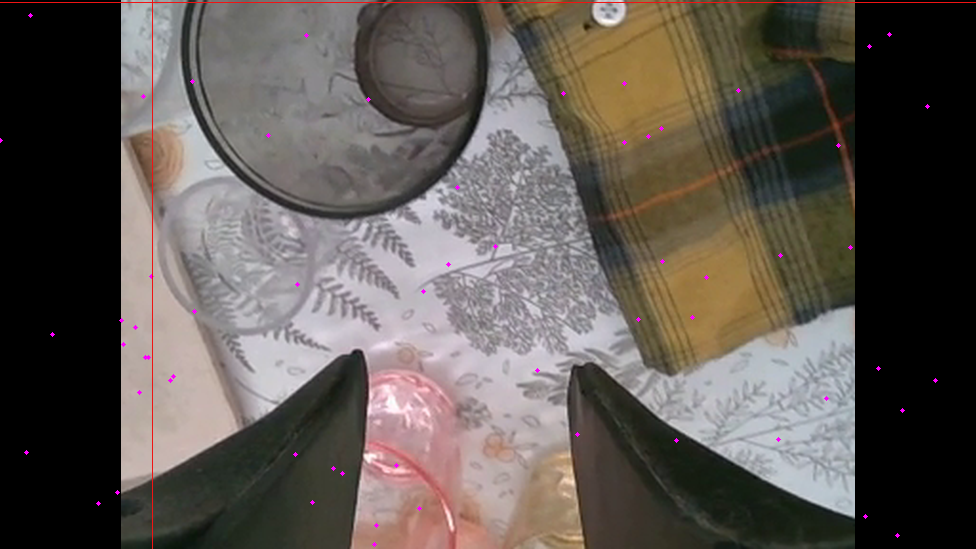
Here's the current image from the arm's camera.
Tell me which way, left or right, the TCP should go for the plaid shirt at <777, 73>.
right
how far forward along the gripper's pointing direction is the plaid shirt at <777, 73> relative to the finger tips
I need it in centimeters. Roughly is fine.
16
